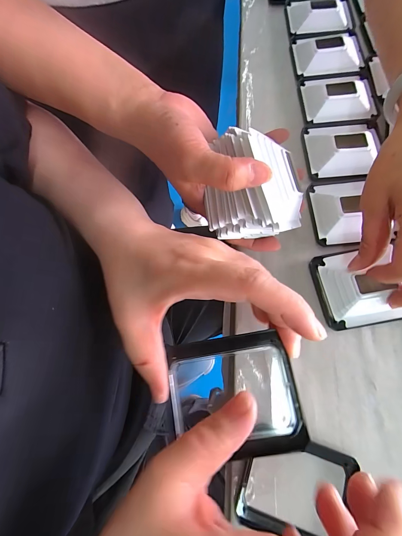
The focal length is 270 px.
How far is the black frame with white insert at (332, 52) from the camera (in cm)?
31.9
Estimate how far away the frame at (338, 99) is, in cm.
30.1
